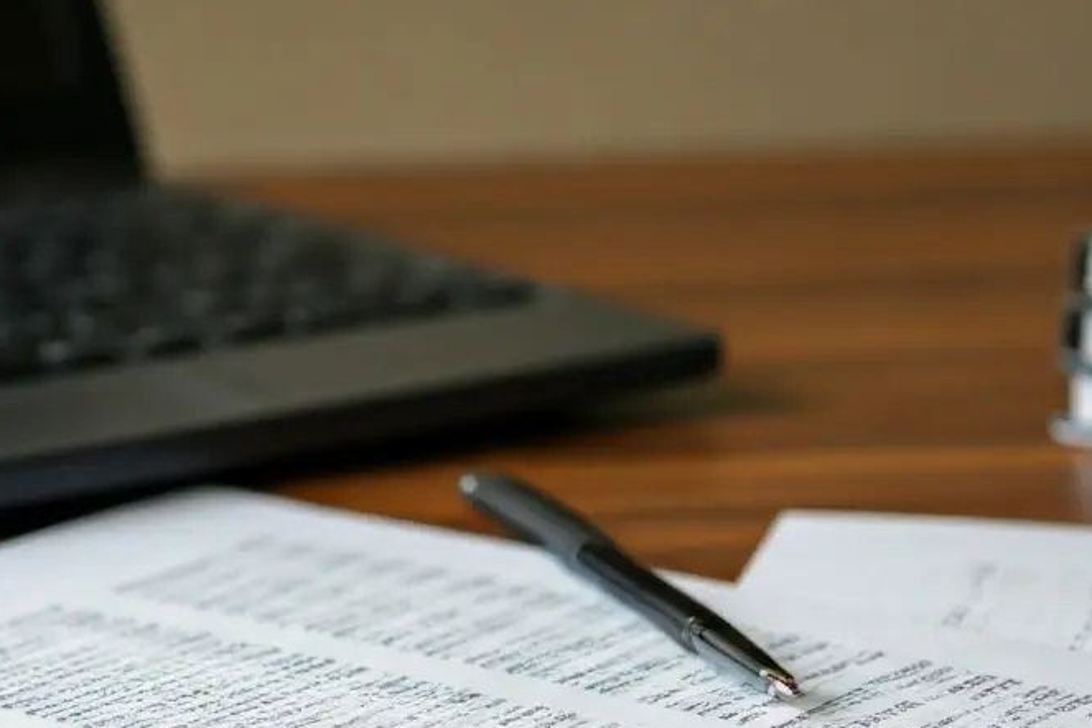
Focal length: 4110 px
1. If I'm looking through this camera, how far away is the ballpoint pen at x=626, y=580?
0.849 m
